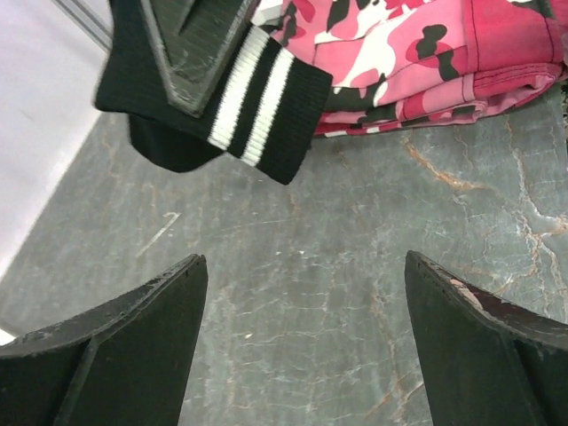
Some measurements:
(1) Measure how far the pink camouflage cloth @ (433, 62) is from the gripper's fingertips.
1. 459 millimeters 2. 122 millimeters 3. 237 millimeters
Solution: 3.
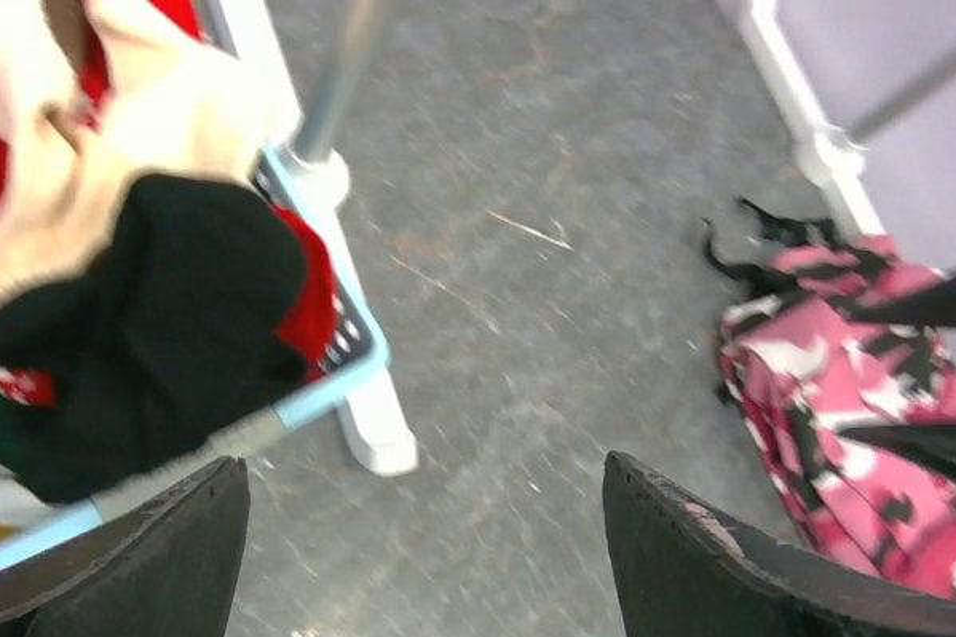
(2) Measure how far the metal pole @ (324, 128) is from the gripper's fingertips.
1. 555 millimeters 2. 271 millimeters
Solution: 2.
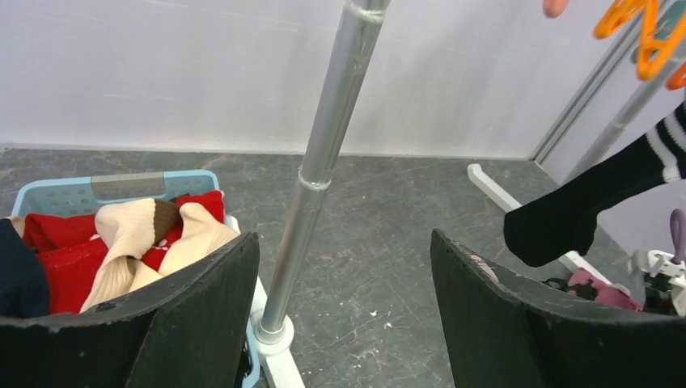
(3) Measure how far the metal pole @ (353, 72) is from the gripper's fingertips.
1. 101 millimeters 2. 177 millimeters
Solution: 1.
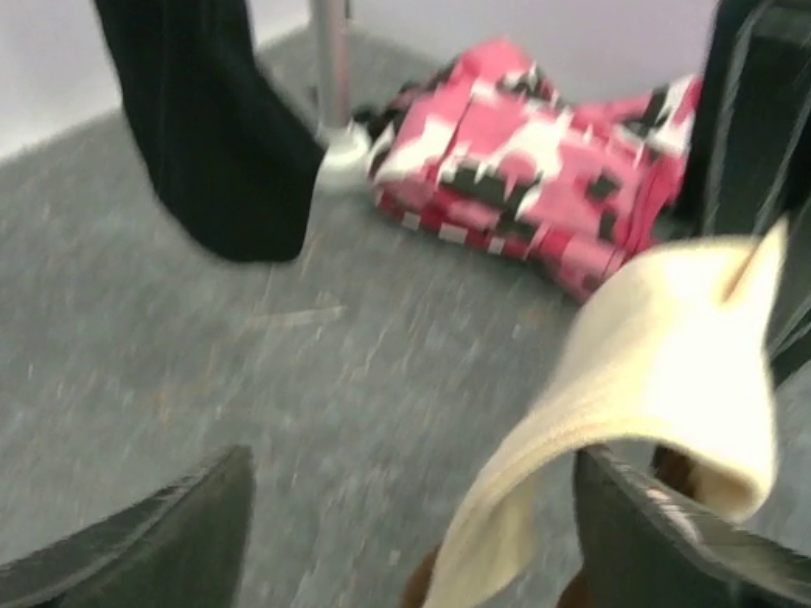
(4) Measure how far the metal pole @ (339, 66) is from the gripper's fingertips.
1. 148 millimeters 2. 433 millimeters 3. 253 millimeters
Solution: 2.
